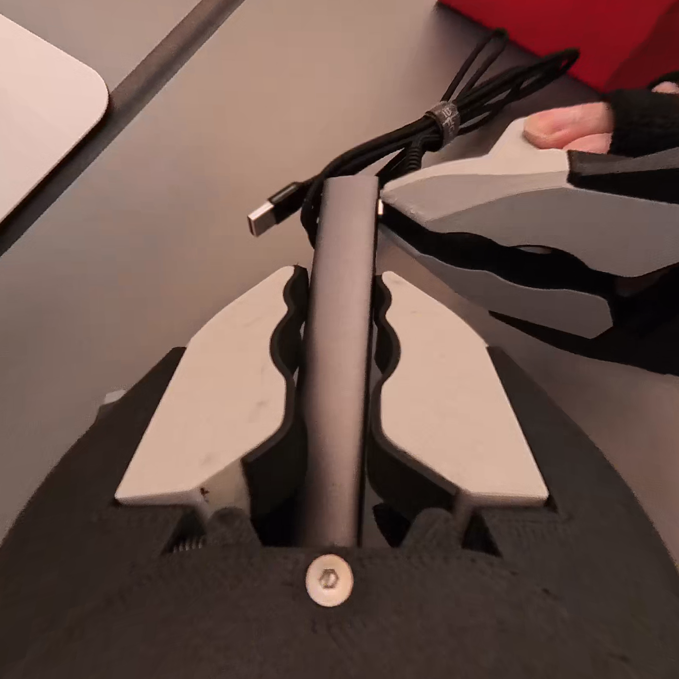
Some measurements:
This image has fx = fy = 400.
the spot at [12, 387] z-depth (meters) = 0.210
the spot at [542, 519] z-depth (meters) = 0.063
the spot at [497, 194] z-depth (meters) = 0.110
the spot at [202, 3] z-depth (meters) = 0.255
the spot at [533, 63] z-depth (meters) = 0.182
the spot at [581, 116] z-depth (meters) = 0.116
